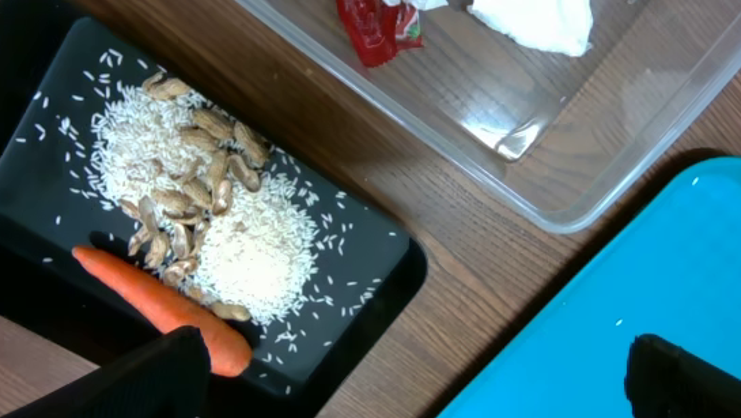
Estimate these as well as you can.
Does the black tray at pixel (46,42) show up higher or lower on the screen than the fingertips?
higher
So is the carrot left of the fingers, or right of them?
left
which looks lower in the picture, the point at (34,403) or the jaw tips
the point at (34,403)
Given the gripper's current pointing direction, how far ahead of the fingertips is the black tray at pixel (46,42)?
roughly 0.198m
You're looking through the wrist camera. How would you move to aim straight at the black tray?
left 0.218m, up 0.039m
